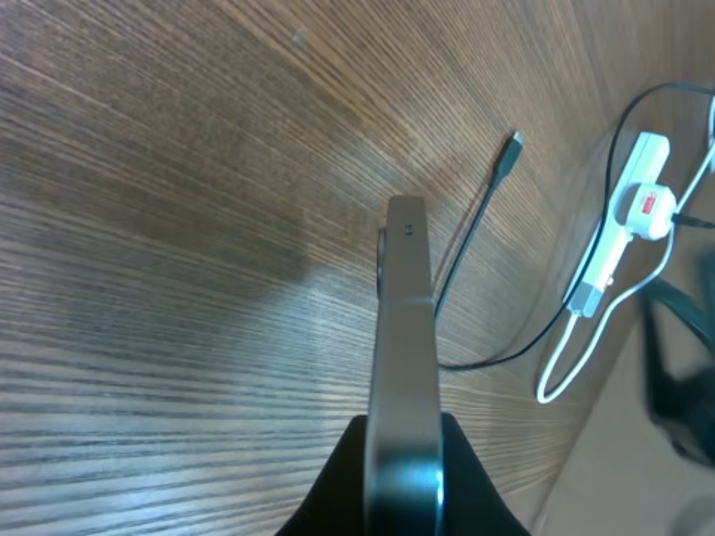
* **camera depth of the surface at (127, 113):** 153 mm
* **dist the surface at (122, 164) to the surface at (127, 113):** 16 mm
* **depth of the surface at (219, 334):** 207 mm
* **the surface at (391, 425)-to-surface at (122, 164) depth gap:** 90 mm
